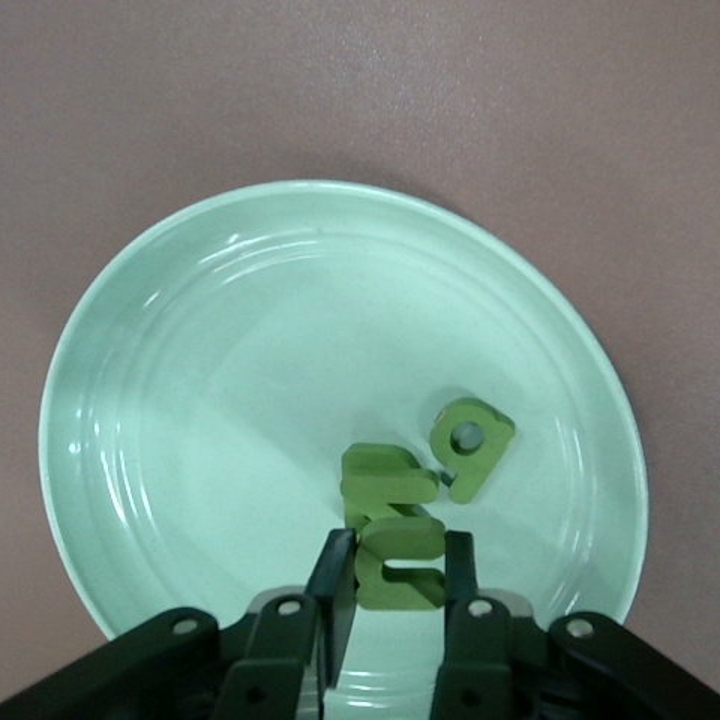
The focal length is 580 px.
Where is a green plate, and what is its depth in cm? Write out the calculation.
Pixel: (285, 323)
Endpoints: (42, 413), (625, 396)
Span in the image = sqrt((625 - 42)**2 + (413 - 396)**2) = 583 px
Actual span ~ 18.5 cm
Depth = focal length * actual span / span in the image = 580 * 18.5 / 583 = 18.4 cm
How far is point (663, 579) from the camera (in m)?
0.201
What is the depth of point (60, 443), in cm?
19.7
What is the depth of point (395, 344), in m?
0.192
